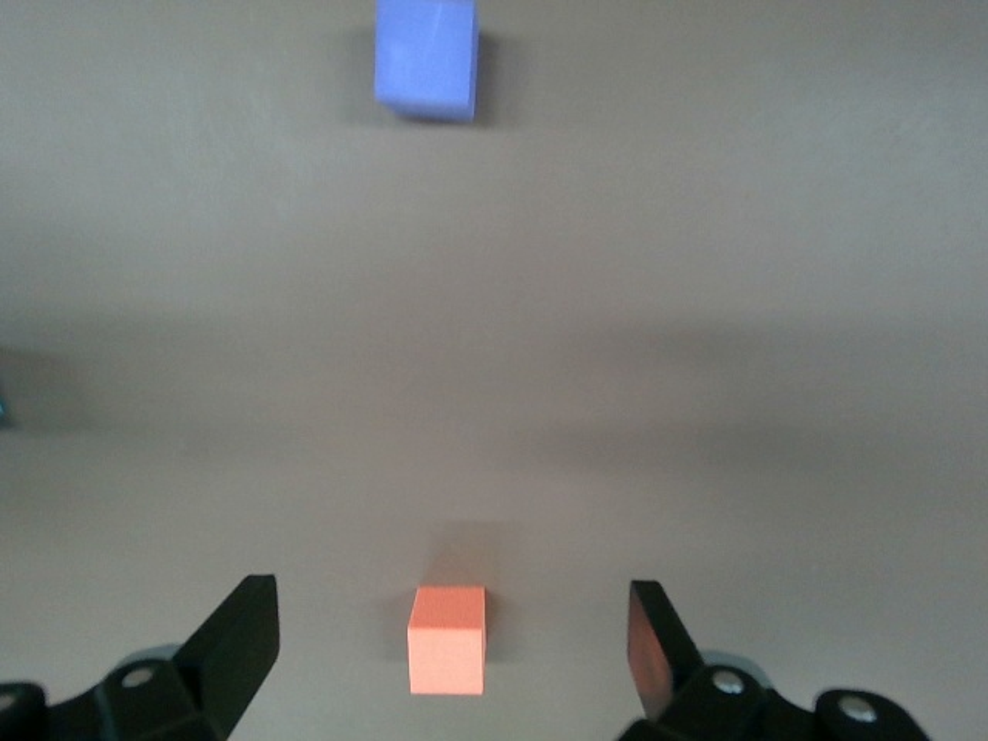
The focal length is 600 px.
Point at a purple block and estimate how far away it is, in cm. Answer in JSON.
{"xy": [426, 57], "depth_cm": 36.4}
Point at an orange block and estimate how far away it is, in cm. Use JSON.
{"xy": [450, 639], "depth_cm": 48.1}
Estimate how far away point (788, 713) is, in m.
0.102
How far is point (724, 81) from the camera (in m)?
0.421
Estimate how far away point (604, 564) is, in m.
0.524
